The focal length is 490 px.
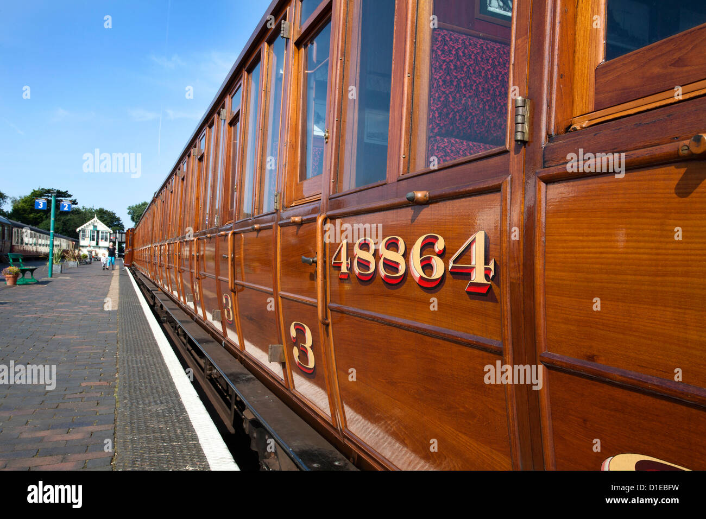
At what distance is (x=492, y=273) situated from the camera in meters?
1.38

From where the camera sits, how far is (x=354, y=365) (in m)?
2.20

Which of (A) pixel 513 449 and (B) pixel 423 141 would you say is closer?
(A) pixel 513 449

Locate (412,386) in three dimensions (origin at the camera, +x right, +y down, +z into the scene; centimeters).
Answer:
(22, 46, 177)

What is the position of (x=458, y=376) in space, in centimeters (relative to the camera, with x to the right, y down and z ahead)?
(33, 37, 154)

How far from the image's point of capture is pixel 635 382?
3.32 ft

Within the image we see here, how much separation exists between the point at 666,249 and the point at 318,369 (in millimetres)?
1963

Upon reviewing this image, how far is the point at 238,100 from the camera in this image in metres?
4.79

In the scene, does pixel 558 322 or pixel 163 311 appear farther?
pixel 163 311

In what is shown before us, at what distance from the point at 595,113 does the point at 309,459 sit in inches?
75.7

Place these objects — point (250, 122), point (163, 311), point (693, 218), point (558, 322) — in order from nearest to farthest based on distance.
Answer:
point (693, 218) < point (558, 322) < point (250, 122) < point (163, 311)

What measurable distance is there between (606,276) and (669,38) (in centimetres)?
53

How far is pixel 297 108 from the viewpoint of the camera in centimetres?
310

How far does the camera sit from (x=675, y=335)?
950 millimetres

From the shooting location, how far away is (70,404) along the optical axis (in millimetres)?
4309

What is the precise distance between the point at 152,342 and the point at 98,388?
8.05ft

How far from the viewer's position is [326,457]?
2365 mm

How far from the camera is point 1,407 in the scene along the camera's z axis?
164 inches

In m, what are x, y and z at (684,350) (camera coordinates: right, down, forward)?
(0.64, 0.18, 0.94)

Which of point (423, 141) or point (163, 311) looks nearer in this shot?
point (423, 141)

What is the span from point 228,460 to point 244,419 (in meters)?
0.45

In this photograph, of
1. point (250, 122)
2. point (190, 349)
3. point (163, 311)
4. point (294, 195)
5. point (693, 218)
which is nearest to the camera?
point (693, 218)

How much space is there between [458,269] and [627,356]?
560 millimetres
